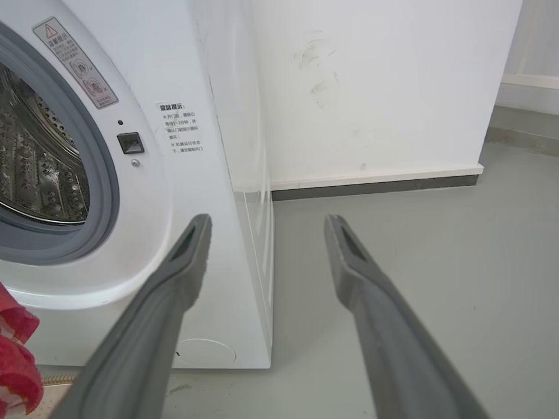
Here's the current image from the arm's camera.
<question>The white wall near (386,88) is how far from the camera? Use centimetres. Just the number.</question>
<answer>81.4</answer>
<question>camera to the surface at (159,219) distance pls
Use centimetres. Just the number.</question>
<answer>34.4</answer>
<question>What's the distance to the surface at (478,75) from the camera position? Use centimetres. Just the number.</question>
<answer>79.0</answer>
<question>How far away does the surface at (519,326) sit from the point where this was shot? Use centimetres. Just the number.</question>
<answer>59.1</answer>
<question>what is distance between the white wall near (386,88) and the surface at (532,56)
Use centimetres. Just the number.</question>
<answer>76.6</answer>
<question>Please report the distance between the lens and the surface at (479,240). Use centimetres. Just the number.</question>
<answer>79.4</answer>
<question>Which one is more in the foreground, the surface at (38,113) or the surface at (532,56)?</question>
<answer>surface at (38,113)</answer>
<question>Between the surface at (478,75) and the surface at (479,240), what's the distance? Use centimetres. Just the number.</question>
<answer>45.0</answer>
